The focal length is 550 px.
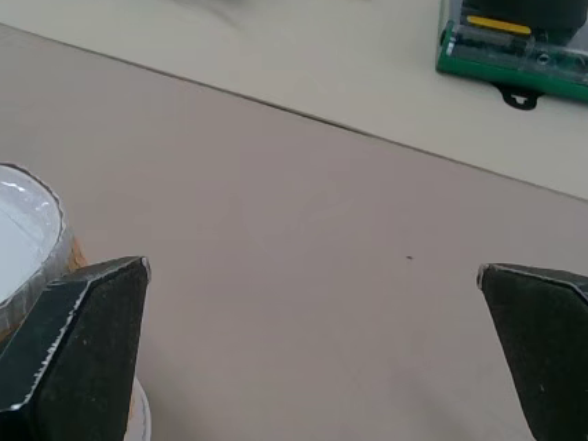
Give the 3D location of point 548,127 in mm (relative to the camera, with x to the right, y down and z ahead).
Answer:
(154, -56, 333)

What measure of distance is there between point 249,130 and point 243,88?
0.043 m

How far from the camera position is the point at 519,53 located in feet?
1.118

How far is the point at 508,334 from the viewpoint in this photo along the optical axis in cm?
9.4

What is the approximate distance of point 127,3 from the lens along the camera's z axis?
38.9 centimetres

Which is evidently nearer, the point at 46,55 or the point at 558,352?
the point at 558,352

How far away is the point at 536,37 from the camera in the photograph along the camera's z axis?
13.46 inches

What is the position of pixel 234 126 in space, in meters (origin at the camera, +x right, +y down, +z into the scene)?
(-0.031, -0.049, 0.285)

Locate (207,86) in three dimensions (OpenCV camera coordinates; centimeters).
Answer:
(-5.0, -7.7, 31.4)

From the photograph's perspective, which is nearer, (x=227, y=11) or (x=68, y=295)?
(x=68, y=295)

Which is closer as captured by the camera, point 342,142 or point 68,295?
point 68,295

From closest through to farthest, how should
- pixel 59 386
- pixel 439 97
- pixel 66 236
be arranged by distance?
pixel 59 386 → pixel 66 236 → pixel 439 97

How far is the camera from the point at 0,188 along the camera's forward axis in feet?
0.397

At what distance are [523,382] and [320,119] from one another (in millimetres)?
230

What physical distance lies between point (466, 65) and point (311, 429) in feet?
0.887

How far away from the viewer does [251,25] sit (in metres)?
0.382

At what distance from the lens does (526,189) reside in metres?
0.277

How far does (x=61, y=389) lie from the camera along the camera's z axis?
0.059 m

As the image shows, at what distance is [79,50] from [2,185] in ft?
0.772

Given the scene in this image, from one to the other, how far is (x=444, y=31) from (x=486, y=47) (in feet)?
0.097

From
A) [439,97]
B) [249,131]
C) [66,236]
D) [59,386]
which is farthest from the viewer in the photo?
[439,97]

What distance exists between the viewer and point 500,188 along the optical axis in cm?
27.5

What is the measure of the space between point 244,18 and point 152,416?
308 mm
